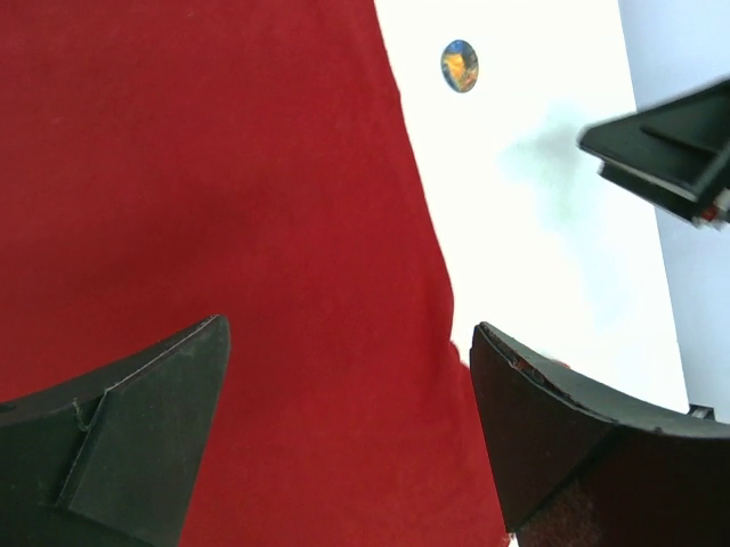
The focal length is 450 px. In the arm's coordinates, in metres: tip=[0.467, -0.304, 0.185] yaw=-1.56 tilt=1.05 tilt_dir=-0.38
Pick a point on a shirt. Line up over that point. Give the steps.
Shirt: at (207, 205)
Where the gripper would land: (218, 313)
Offset right in the image ≈ -0.009 m
Offset up in the image ≈ 0.068 m
Image right, in the arm's axes = (cos(yaw), sin(yaw)) = (cos(-1.56), sin(-1.56)) = (0.011, -1.000)
Image up, in the arm's axes = (-sin(yaw), cos(yaw)) = (1.000, 0.011)
Move = offset right × image right + offset up × image up = -0.009 × (0.011, -1.000) + 0.068 × (1.000, 0.011) = (0.068, 0.010) m
New position = tip + move = (0.467, -0.304) + (0.068, 0.010) = (0.535, -0.294) m
Length of the move = √(0.068² + 0.010²) = 0.069 m
Lined up before the move (within 0.02 m)? 0.069 ≥ 0.02, so no
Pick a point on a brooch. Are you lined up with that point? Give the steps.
Brooch: at (459, 64)
Where the gripper would land: (218, 313)
Offset right in the image ≈ 0.201 m
Offset up in the image ≈ 0.219 m
Image right, in the arm's axes = (cos(yaw), sin(yaw)) = (cos(-1.56), sin(-1.56)) = (0.011, -1.000)
Image up, in the arm's axes = (-sin(yaw), cos(yaw)) = (1.000, 0.011)
Move = offset right × image right + offset up × image up = 0.201 × (0.011, -1.000) + 0.219 × (1.000, 0.011) = (0.221, -0.199) m
New position = tip + move = (0.467, -0.304) + (0.221, -0.199) = (0.688, -0.503) m
Length of the move = √(0.221² + (-0.199)²) = 0.297 m
Lined up (within 0.02 m)? 0.297 ≥ 0.02, so no
